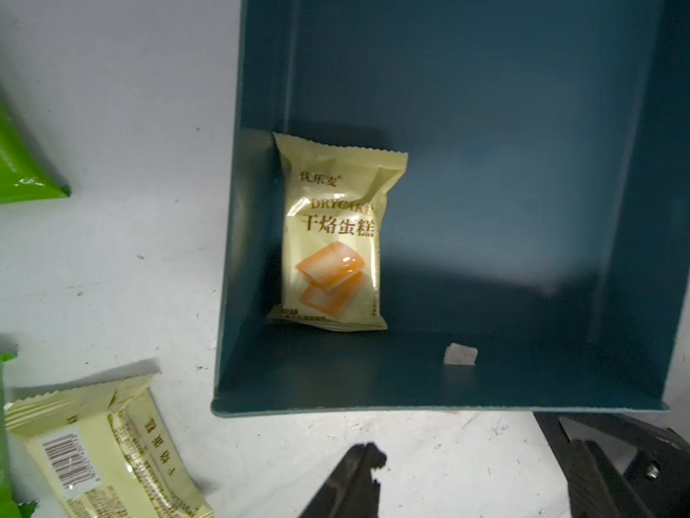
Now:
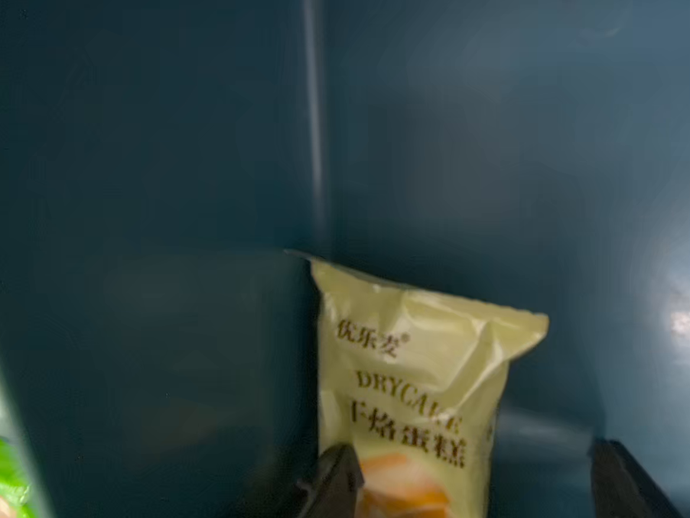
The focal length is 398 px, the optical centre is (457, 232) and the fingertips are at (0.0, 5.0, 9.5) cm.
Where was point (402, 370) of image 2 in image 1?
[338, 193]
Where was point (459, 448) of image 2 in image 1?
[370, 225]
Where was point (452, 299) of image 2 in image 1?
[363, 150]
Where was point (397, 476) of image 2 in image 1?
[333, 259]
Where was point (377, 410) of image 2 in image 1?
[325, 216]
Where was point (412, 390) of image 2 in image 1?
[344, 202]
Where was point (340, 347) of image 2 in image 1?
[302, 187]
